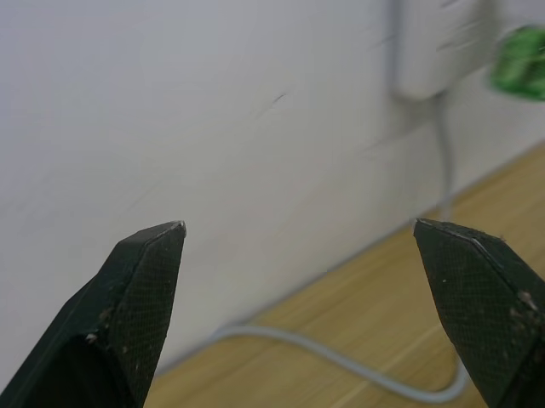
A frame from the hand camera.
In camera coordinates, the spot at x=329, y=363 has a depth of 29 cm.
In camera coordinates, the spot at x=283, y=324 has a depth of 33 cm.
In camera coordinates, the spot at x=382, y=119 has a depth of 29 cm.
In camera coordinates, the spot at x=358, y=25 has a depth of 23 cm.
In camera coordinates, the spot at x=450, y=57 has a depth of 25 cm.
